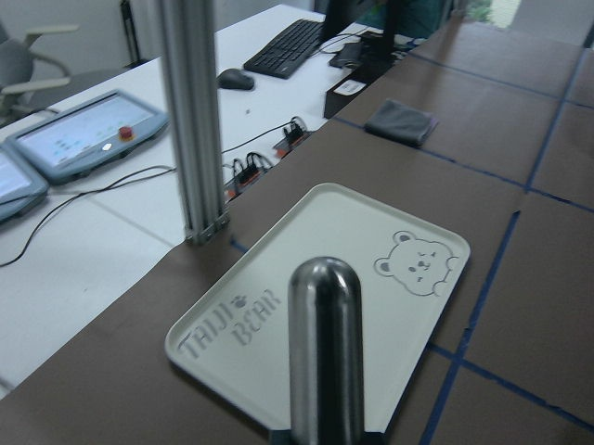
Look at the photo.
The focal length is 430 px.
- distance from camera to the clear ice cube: no clear ice cube in view
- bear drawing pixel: (419, 264)
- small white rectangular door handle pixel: no small white rectangular door handle in this image
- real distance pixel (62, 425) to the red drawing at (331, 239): red drawing not visible
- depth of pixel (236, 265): 23.2 inches
